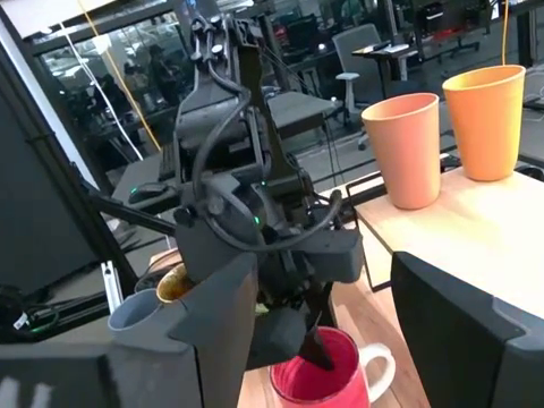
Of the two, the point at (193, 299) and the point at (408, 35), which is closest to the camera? the point at (193, 299)
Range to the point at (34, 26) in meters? ~3.58 meters
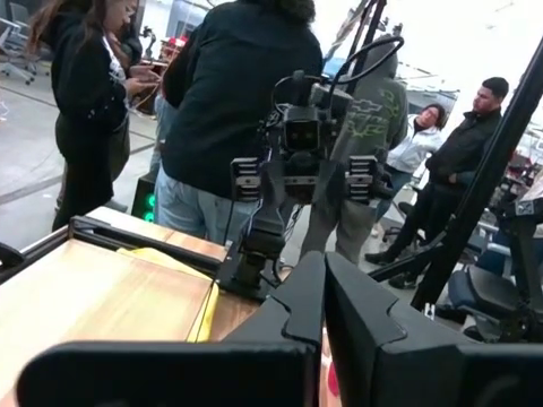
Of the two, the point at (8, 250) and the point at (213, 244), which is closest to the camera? the point at (8, 250)
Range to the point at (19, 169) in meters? ~2.81 meters
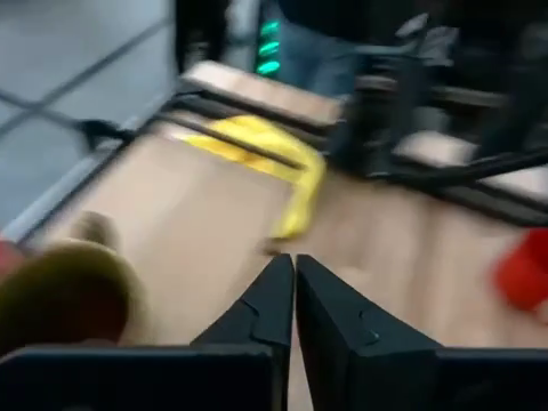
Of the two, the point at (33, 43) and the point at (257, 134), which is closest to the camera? the point at (257, 134)
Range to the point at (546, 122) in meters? ~0.27 meters
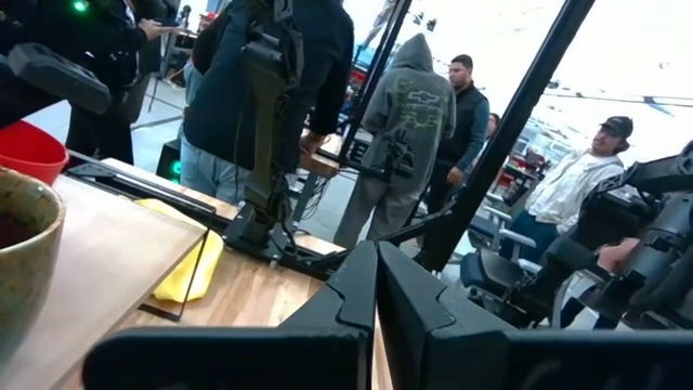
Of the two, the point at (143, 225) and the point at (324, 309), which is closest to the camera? the point at (324, 309)
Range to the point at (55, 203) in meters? ~0.20 meters
